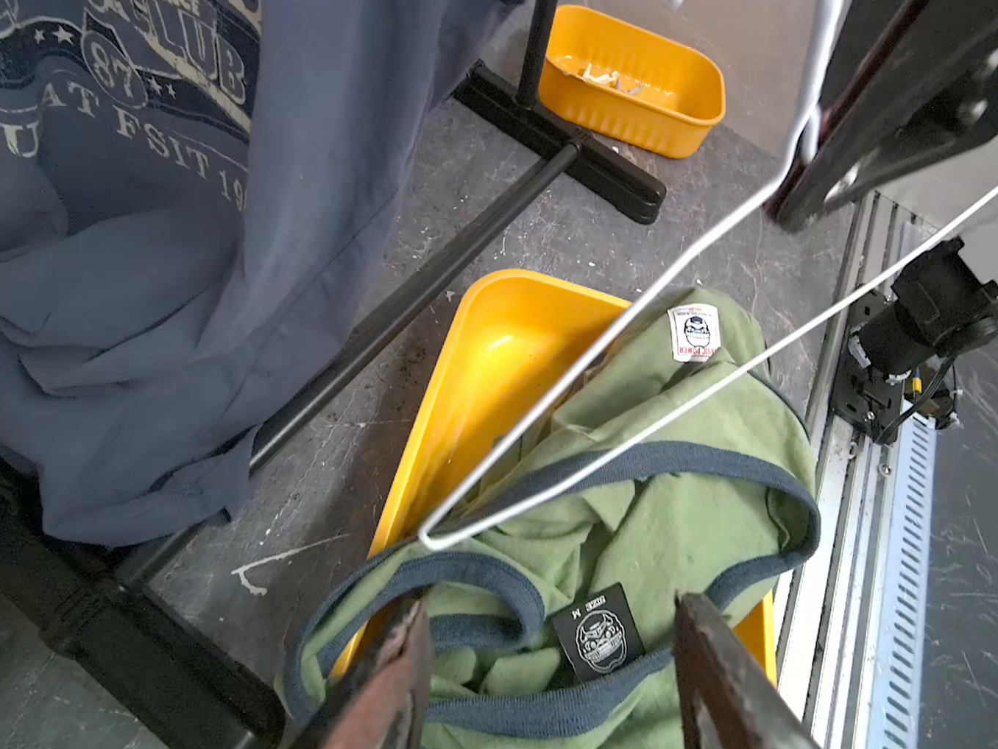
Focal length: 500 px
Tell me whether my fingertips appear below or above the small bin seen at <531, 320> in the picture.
below
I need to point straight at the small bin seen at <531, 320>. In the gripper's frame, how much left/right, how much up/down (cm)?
left 1.8cm / down 8.5cm
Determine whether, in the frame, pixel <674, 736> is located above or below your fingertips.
below
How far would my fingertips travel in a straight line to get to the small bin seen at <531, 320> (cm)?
roughly 34.9cm
